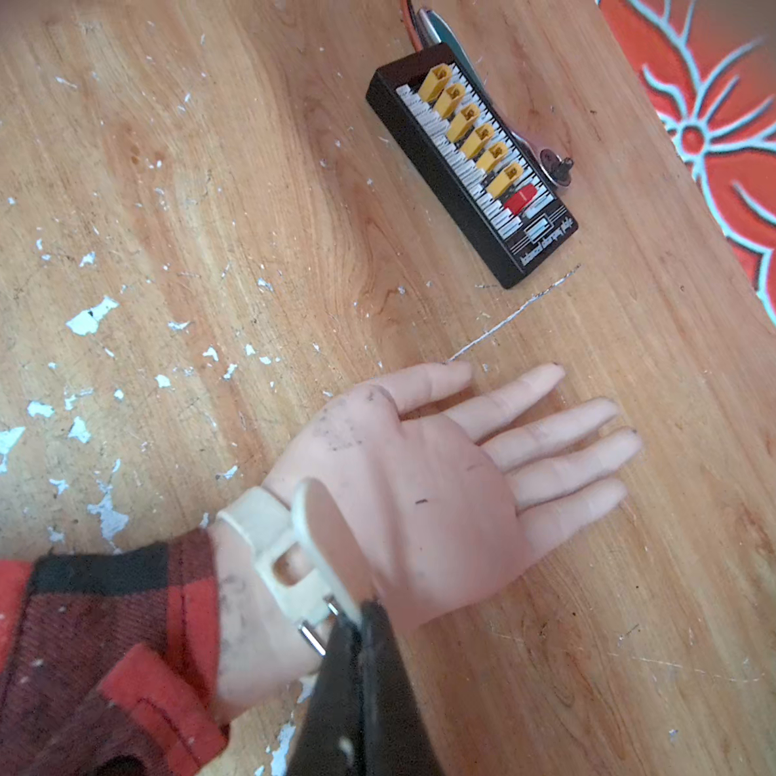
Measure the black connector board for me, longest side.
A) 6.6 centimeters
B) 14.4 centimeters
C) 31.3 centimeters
B)
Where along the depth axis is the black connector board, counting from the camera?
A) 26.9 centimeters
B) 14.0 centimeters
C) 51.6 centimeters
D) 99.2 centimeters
A)
